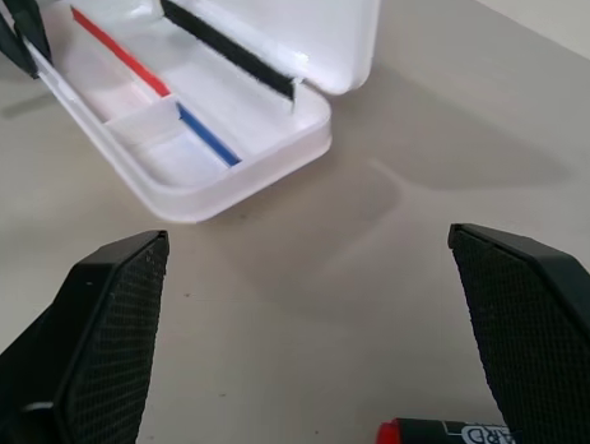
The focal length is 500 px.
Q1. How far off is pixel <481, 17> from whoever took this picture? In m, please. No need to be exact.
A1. 0.35 meters

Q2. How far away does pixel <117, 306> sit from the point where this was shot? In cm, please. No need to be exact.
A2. 7 centimeters

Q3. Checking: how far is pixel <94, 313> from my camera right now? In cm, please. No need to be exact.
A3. 7 centimeters

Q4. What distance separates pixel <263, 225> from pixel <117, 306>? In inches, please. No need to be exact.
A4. 6 inches

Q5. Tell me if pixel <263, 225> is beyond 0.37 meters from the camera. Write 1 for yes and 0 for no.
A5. 0

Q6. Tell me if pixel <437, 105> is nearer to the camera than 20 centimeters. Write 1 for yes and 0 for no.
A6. 0

